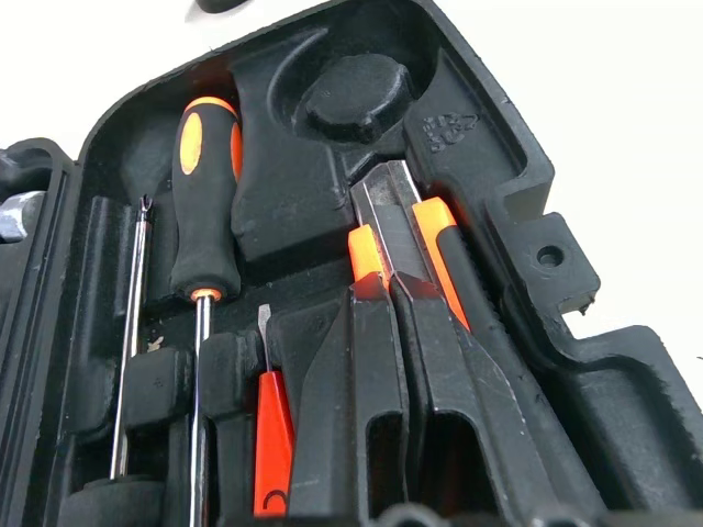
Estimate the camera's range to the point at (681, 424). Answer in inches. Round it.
3
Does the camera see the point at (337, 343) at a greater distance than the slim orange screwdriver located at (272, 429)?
No
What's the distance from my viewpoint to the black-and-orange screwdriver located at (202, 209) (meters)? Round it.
0.13
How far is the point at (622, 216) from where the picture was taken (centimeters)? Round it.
12
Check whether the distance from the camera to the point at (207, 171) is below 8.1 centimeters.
No
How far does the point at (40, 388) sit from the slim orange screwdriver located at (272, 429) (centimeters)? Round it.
7
